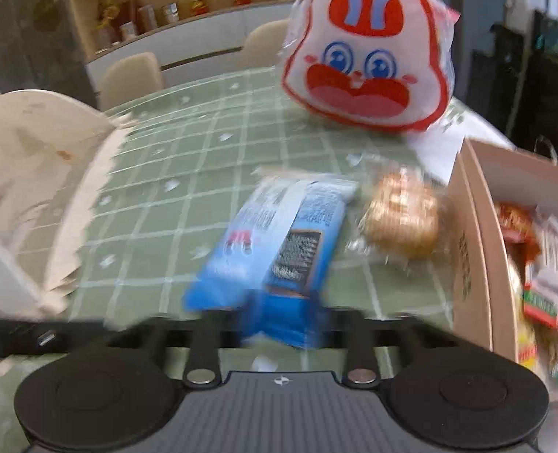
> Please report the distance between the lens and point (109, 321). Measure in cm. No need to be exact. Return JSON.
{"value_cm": 18}
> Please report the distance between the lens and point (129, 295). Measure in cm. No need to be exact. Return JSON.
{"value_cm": 19}
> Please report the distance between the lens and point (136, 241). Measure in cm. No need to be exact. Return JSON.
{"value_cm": 24}
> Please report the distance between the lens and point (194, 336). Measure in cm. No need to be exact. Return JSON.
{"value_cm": 7}
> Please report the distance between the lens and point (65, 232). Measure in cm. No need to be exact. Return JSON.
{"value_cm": 25}
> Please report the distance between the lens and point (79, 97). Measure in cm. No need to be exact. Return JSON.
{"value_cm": 109}
